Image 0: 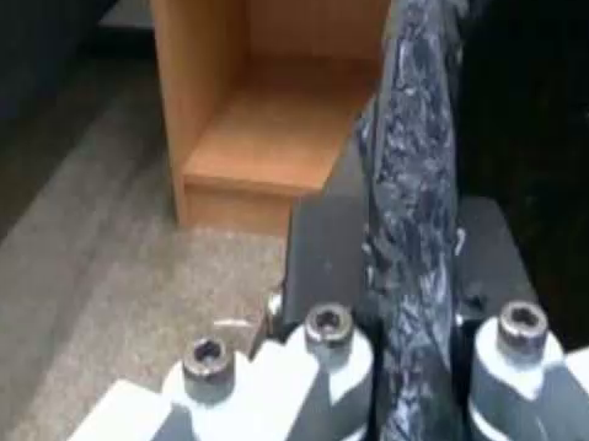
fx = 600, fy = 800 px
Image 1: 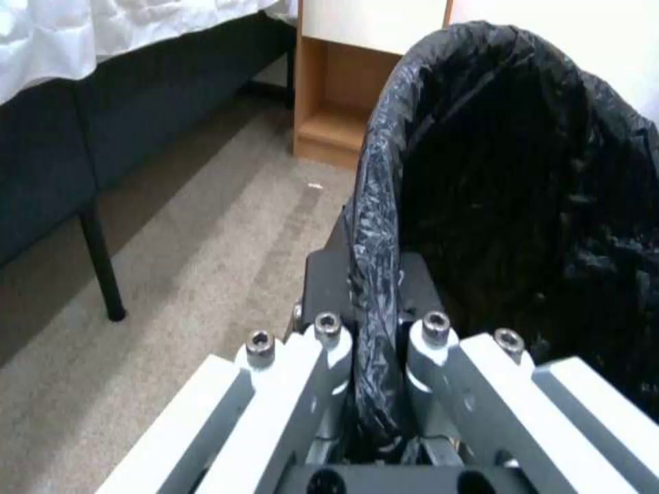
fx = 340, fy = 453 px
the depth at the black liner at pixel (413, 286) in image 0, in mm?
95 millimetres
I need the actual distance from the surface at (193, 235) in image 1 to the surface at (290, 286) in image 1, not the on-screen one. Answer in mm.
255 millimetres
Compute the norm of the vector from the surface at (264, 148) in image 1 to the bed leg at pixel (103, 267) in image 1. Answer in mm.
630 millimetres
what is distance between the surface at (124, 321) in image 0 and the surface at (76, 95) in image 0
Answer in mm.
467 millimetres
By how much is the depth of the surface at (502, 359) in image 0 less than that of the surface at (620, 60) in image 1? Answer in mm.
992 millimetres
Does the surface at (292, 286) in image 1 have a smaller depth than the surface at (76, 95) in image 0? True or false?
true
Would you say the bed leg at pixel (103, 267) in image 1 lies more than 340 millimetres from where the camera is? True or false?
true
